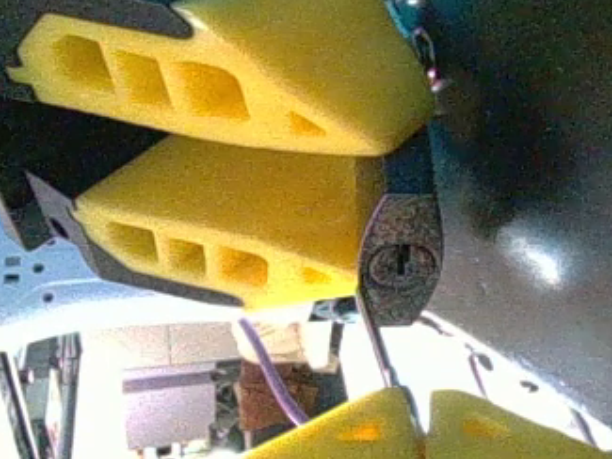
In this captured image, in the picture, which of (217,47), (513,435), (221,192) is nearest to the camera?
(513,435)

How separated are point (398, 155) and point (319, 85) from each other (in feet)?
0.053

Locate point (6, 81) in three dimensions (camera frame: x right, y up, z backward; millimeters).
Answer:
(-51, 26, -133)

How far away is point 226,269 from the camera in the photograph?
5.95 inches

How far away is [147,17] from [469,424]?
0.236 feet

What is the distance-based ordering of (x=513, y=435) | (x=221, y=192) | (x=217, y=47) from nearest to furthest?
(x=513, y=435)
(x=217, y=47)
(x=221, y=192)

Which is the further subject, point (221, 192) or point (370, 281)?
point (221, 192)

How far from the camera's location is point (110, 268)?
0.541 ft

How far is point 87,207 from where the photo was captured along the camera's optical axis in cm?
15.1

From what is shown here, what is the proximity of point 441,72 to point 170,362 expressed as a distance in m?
6.449

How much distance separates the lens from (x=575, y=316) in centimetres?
9.4

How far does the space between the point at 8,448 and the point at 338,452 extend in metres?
4.758

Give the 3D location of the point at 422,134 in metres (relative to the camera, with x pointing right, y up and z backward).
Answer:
(0.019, 0.015, -0.116)

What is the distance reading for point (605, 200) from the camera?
0.265 feet

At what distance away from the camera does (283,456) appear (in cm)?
7.7

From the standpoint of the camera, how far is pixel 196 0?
0.106 meters

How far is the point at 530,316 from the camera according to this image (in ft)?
0.348

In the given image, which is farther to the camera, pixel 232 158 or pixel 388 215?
pixel 232 158

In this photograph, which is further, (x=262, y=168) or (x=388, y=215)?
(x=262, y=168)

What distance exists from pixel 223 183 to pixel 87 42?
3.8 centimetres

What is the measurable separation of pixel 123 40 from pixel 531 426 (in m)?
0.080

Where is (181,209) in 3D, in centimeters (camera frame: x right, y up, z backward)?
(-2.3, 0.4, -14.7)

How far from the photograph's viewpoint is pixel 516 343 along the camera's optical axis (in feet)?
0.369
